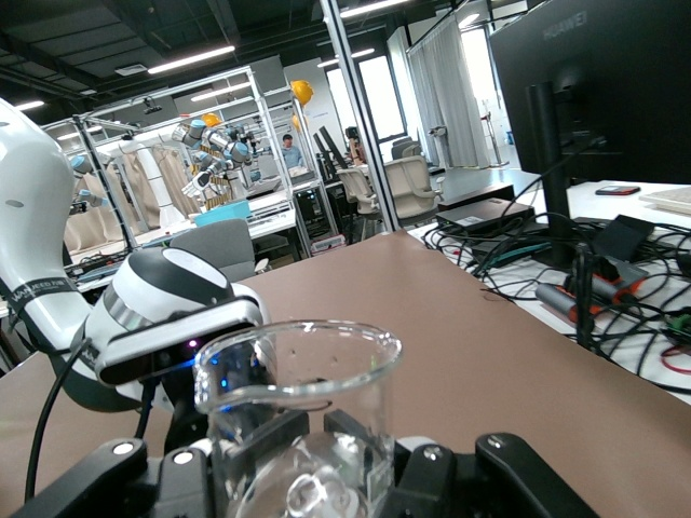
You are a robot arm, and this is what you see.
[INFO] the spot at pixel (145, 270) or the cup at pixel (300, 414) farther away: the spot at pixel (145, 270)
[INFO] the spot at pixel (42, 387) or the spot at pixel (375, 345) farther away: the spot at pixel (42, 387)
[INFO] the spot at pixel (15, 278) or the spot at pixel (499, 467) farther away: the spot at pixel (15, 278)
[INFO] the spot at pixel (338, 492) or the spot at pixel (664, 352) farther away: the spot at pixel (664, 352)
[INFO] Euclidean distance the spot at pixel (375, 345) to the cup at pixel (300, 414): 39 millimetres
